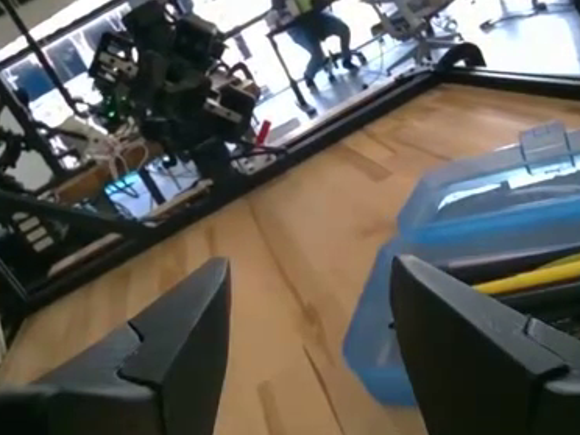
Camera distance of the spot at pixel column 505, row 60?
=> About 336.5 centimetres
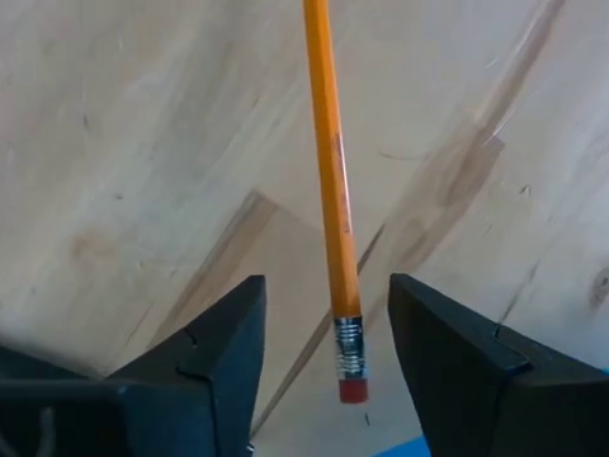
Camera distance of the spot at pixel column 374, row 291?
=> About 14.3 centimetres
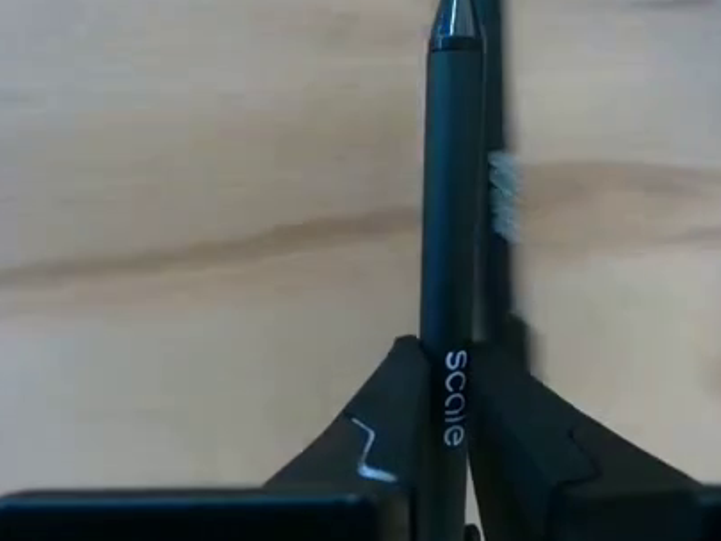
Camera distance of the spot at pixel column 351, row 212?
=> About 13.3 centimetres
